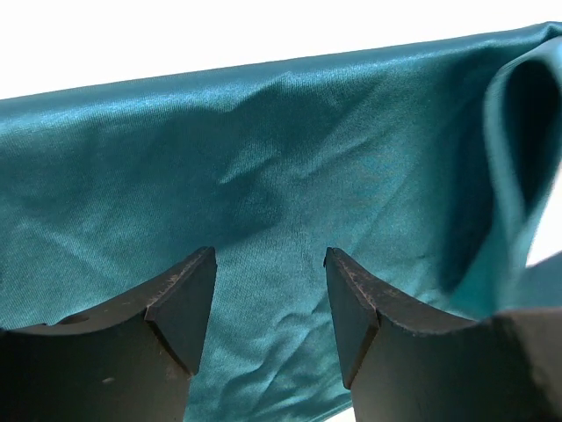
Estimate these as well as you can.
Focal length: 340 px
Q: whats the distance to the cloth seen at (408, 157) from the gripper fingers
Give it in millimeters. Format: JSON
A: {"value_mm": 98}
